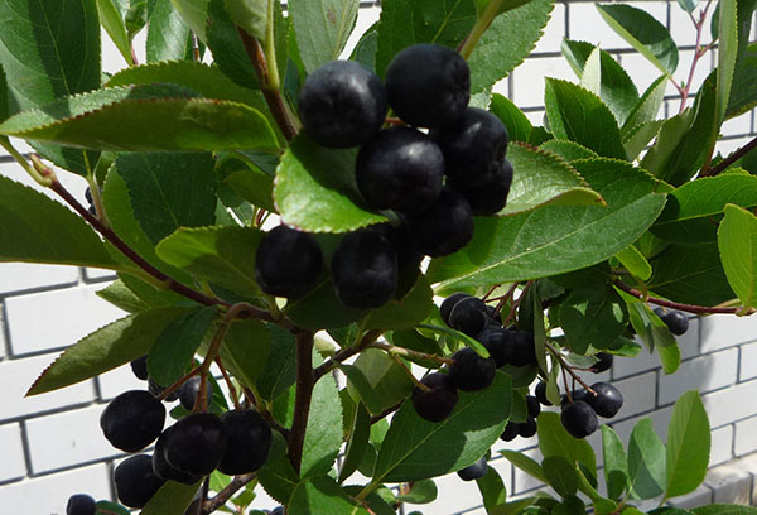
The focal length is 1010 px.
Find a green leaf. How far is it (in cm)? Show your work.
Position in the image: (557, 232)
Opposite edges: (430, 280), (663, 187)
Size in pixels = √((663 − 430)² + (280 − 187)²) = 251 px
Physical size ≈ 4.2 cm
Depth = focal length × physical size / size in pixels = 1010 × 4.2 / 251 = 16.9 cm
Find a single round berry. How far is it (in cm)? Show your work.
Position in the image: (342, 104)
Opposite edges: (303, 125), (382, 83)
Size in pixels = √((382 − 303)² + (125 − 83)²) = 89 px
Physical size ≈ 1.1 cm
Depth = focal length × physical size / size in pixels = 1010 × 1.1 / 89 = 12.5 cm
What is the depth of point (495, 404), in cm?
20.6
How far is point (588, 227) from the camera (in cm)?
17.1
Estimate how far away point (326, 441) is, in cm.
20.3
